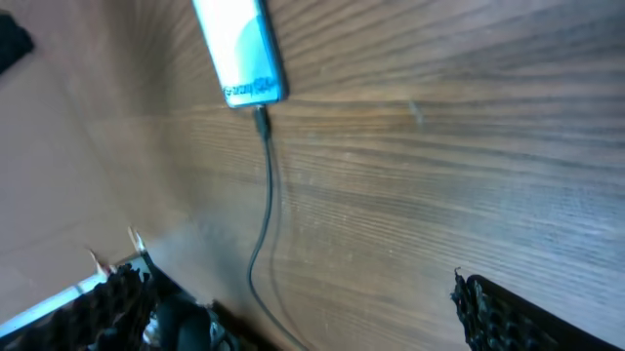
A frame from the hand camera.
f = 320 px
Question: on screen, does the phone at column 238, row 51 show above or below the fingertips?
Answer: above

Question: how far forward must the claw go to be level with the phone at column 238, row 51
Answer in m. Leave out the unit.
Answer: 0.178

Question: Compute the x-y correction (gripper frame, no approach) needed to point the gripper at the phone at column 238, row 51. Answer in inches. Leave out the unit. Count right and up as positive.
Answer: -2.1, 2.2

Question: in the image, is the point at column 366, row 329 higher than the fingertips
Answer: no

